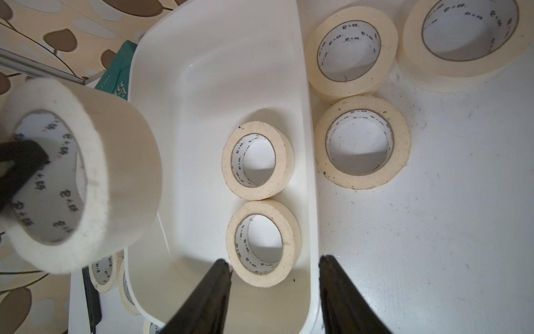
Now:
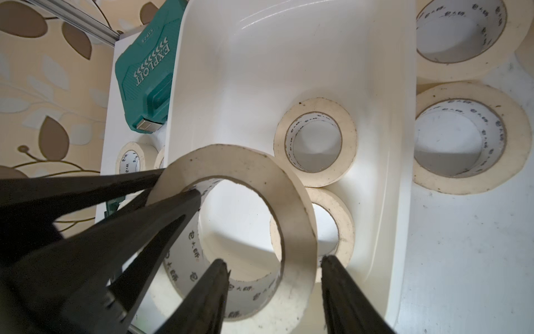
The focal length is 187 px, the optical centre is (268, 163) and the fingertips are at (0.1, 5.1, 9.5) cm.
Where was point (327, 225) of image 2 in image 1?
[273, 232]
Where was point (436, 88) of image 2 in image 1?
[340, 102]
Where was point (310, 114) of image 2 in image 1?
[249, 136]
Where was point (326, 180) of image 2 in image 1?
[266, 192]
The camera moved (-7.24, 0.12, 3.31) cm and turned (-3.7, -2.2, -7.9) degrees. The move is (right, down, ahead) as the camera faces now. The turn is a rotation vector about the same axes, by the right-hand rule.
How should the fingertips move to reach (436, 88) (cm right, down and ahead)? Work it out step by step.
In image 1: (340, 102)
Lens distortion: small
Corrected for the turn = (340, 102) rotated by (3.7, 2.2, 7.9) degrees = (359, 99)
Parallax in x = 359 - 436 = -77 px
Pixels from centre = 359 - 268 = 91 px
Depth = (focal length * move right - pixels from centre * move ahead) / parallax = (187 * (-7.24) - 91 * 3.31) / (-77) = (-1353.88 - 301.21) / (-77) = -1655.09 / (-77) = 21.5 cm
Right of the camera ~ 19.4 cm
Down from the camera ~ -8.1 cm
From the fingertips = (right, down, depth) - fingertips = (19.4, -8.1, 21.5) - (0.1, 5.1, 9.5) = (19.3, -13.2, 12.0) cm
Would the fingertips close on that exact spot? no
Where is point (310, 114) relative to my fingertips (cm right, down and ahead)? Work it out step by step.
In image 1: (249, 136)
Lens distortion: small
Corrected for the turn = (249, 136) rotated by (3.7, 2.2, 7.9) degrees = (261, 122)
Parallax in x = 261 - 310 = -49 px
Pixels from centre = 261 - 268 = -7 px
Depth = (focal length * move right - pixels from centre * move ahead) / parallax = (187 * (-7.24) - (-7) * 3.31) / (-49) = (-1353.88 - (-23.17)) / (-49) = -1330.71 / (-49) = 27.2 cm
Right of the camera ~ 6.0 cm
Down from the camera ~ -6.6 cm
From the fingertips = (right, down, depth) - fingertips = (6.0, -6.6, 27.2) - (0.1, 5.1, 9.5) = (5.9, -11.7, 17.7) cm
Would the fingertips close on that exact spot? no
